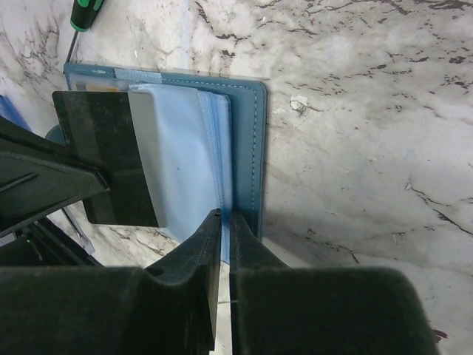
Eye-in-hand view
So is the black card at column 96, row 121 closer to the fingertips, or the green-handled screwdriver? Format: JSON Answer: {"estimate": "black card"}
